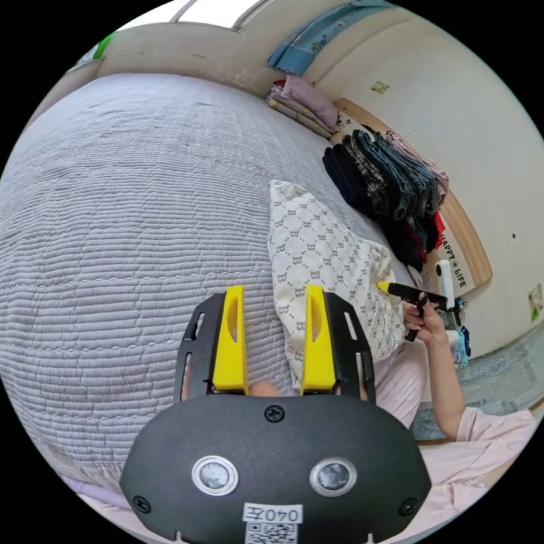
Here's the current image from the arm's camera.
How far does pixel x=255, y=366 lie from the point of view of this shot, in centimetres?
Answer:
17.9 centimetres
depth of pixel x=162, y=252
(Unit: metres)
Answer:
0.180 metres
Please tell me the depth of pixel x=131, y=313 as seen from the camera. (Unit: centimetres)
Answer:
13.2 centimetres
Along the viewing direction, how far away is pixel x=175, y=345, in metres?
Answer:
0.142 metres
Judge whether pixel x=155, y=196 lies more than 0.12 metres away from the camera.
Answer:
yep
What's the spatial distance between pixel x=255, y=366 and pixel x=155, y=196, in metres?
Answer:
0.276 metres
